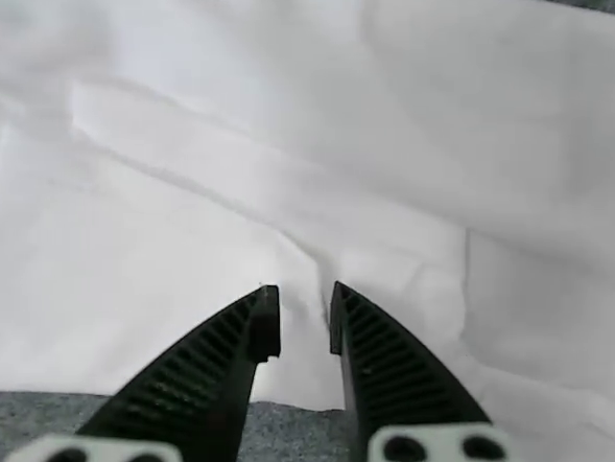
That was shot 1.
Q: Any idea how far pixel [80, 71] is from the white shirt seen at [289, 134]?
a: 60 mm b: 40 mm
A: a
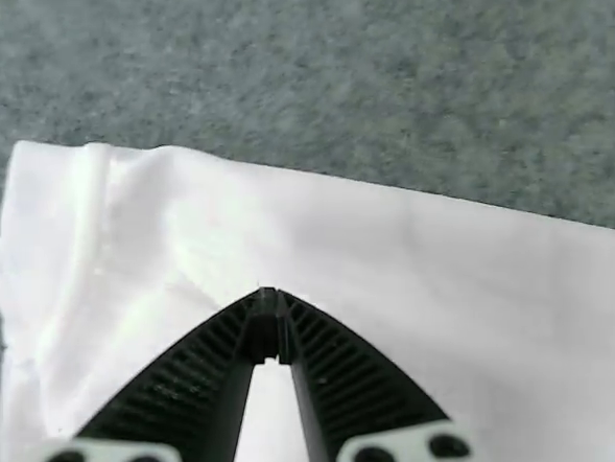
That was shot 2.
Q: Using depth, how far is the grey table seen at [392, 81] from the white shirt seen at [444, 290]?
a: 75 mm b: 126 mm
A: a
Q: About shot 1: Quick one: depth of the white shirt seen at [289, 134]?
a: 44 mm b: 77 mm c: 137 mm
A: c
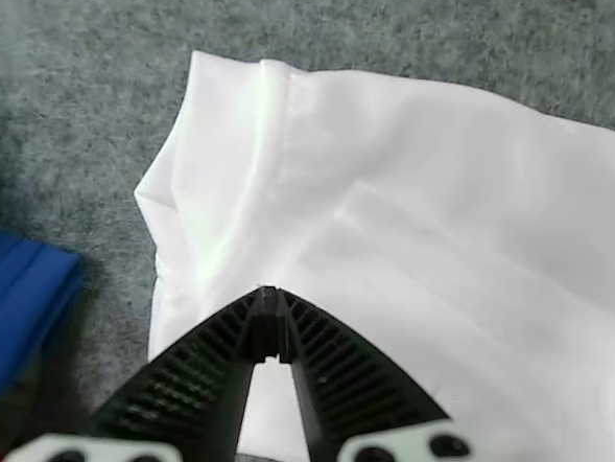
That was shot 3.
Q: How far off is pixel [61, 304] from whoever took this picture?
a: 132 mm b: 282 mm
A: a
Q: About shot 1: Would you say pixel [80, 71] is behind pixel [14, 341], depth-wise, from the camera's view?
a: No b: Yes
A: a
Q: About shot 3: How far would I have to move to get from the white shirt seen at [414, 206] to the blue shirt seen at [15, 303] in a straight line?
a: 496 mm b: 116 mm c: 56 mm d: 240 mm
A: b
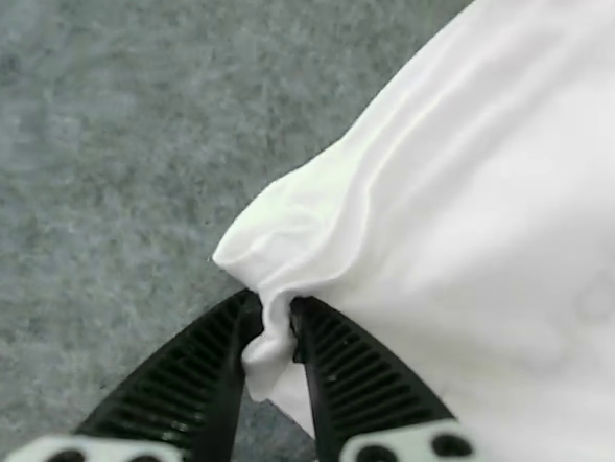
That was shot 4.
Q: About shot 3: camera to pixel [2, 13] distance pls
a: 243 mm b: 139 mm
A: b
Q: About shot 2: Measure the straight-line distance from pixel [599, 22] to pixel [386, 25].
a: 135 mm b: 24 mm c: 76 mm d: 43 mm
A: c
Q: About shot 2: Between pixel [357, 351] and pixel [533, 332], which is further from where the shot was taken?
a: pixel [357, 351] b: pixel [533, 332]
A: b
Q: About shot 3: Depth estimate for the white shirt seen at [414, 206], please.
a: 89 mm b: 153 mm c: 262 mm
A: b
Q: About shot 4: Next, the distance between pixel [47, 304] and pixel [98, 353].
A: 18 mm
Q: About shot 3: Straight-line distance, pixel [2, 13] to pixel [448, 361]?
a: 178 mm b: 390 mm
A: a
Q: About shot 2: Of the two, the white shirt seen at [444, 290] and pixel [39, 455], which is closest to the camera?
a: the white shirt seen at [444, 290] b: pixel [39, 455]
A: b
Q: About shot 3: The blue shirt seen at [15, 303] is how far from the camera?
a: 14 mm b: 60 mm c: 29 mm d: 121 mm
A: d
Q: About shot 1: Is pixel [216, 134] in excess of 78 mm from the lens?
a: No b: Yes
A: b
